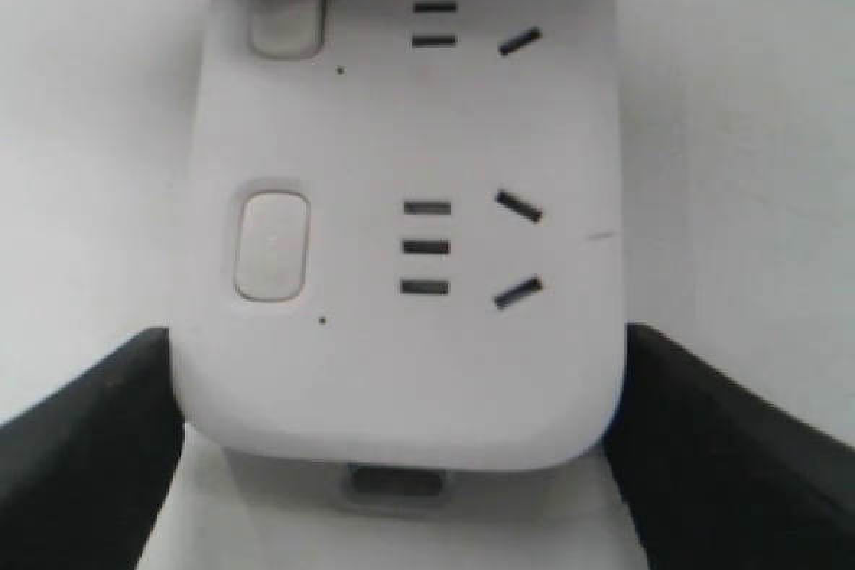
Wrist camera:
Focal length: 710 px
Operator question: how far should I jog the arm left/right and up/down to center on the end switch at (272, 244)? Answer: left: 21 mm / up: 27 mm
Determine the lateral and vertical displacement of the end effector required to align it with the strip at (408, 336) in the gripper's frame. Answer: right: 1 mm / up: 17 mm
At what distance from the camera does the strip at (408, 336) appear? Answer: 108 mm
